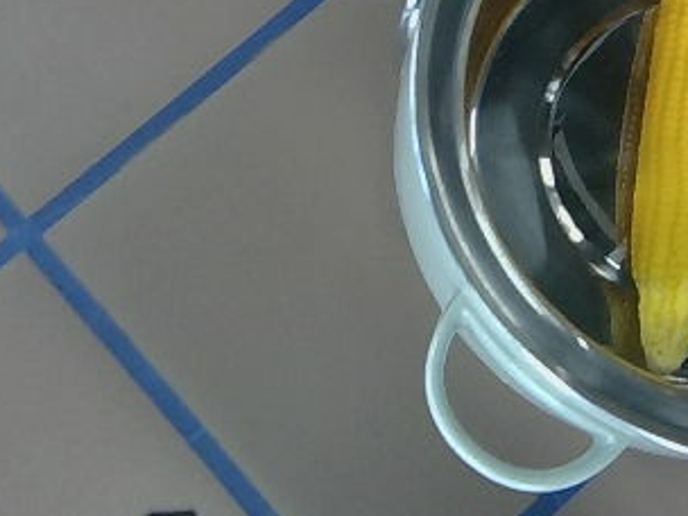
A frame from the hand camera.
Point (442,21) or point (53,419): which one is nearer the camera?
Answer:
point (442,21)
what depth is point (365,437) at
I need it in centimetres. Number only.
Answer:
46.8
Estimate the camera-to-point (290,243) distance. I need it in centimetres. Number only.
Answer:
47.6
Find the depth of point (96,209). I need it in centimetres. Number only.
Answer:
48.1
